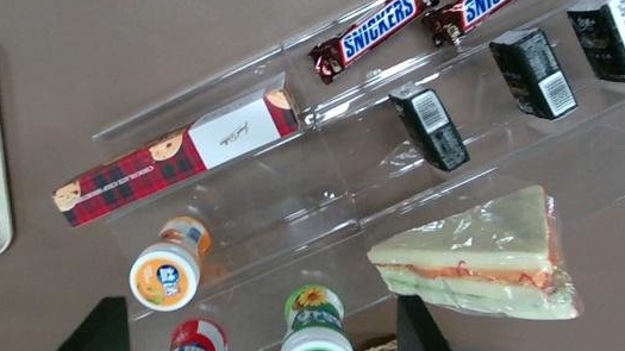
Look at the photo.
- Forward distance along the tool axis, fingertips to the white label at (558, 96)? Tell me briefly.
- Looks like 22.4 cm.
- Work out how far left or right the sandwich at (489, 259) is from the claw. Tell me briefly.
- About 13.8 cm right, I think.
- What's the approach distance from the fingertips to the sandwich at (489, 259)? Tell me briefly.
- Close to 14.5 cm.
- What lateral correction lines the TCP up with the white label at (558, 96)? Tell me briefly.
- Probably 22.1 cm right.
- Along the gripper's own up/down axis, how far is the white label at (558, 96) from the gripper's pointing line? Tell me briefly.
- It's 6.2 cm up.
